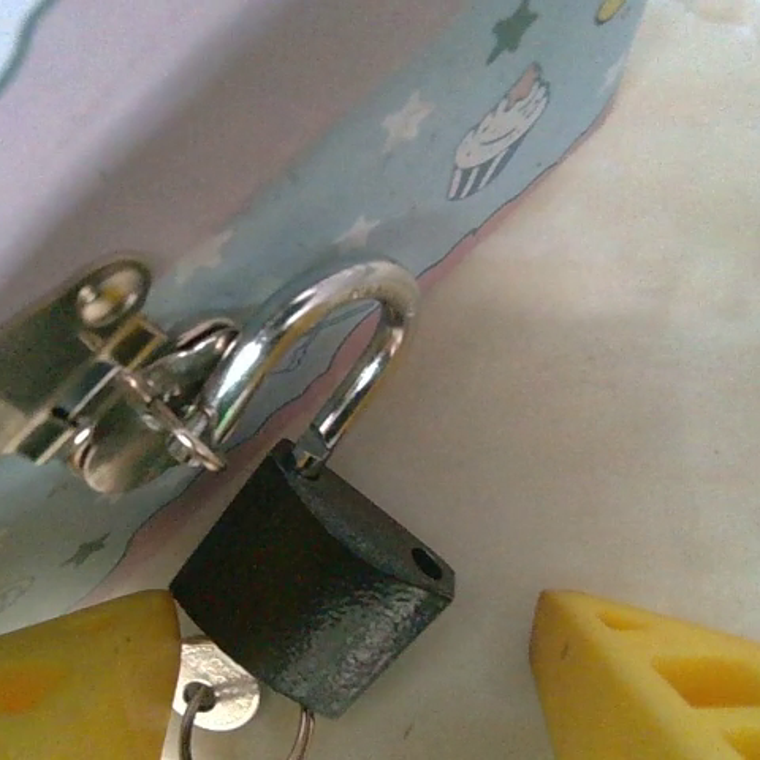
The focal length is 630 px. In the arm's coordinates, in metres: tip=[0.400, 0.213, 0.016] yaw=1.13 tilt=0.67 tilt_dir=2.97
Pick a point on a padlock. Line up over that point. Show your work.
Padlock: pixel (315, 594)
Where the gripper would land: (359, 622)
Error right in the image ~ -0.004 m
Error up in the image ~ 0.006 m
Image right, in the arm's axes = (cos(yaw), sin(yaw)) = (cos(1.13), sin(1.13)) = (0.427, 0.904)
Image up, in the arm's axes = (-sin(yaw), cos(yaw)) = (-0.904, 0.427)
Move = error right * image right + error up * image up = -0.004 * (0.427, 0.904) + 0.006 * (-0.904, 0.427) = (-0.007, -0.001) m
Goal = tip + move = (0.400, 0.213) + (-0.007, -0.001) = (0.393, 0.212) m
Distance to move = sqrt((-0.007)**2 + (-0.001)**2) = 0.007 m
Lined up before the move (within 0.02 m)? 0.007 < 0.02, so yes
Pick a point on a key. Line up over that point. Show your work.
Key: pixel (217, 708)
Where the gripper would land: (359, 622)
Error right in the image ~ -0.024 m
Error up in the image ~ -0.015 m
Image right, in the arm's axes = (cos(yaw), sin(yaw)) = (cos(1.13), sin(1.13)) = (0.427, 0.904)
Image up, in the arm's axes = (-sin(yaw), cos(yaw)) = (-0.904, 0.427)
Move = error right * image right + error up * image up = -0.024 * (0.427, 0.904) + (-0.015) * (-0.904, 0.427) = (0.003, -0.028) m
Goal = tip + move = (0.400, 0.213) + (0.003, -0.028) = (0.403, 0.185) m
Distance to move = sqrt(0.003**2 + (-0.028)**2) = 0.028 m
Lined up before the move (within 0.02 m)? 0.028 >= 0.02, so no
